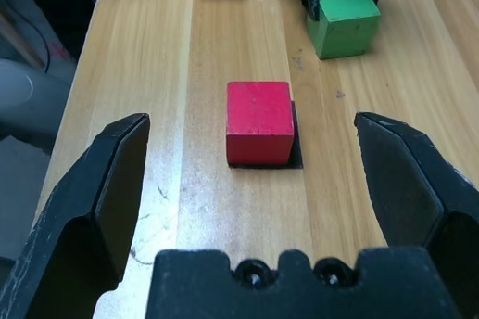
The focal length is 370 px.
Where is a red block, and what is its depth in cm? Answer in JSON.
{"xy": [259, 123], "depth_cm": 21.3}
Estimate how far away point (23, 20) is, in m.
1.47
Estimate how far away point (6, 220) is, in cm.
95.5
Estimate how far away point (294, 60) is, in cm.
29.1
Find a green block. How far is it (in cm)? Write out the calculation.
Pixel: (344, 32)
Edges: (308, 25), (379, 15)
Size in pixels = sqrt((379 - 308)^2 + (25 - 15)^2) = 72 px
Real size ≈ 5.4 cm
Distance from the camera = focal length * real size / size in pixels = 370 * 5.4 / 72 = 27.8 cm
